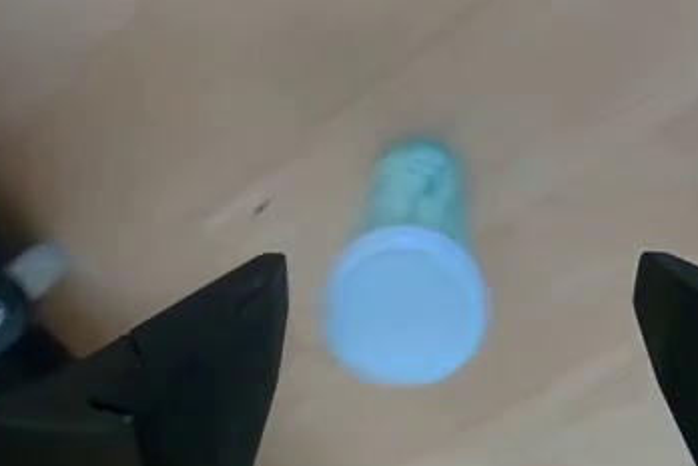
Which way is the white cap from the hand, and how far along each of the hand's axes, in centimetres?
left by 0.9; down by 0.3; back by 0.5
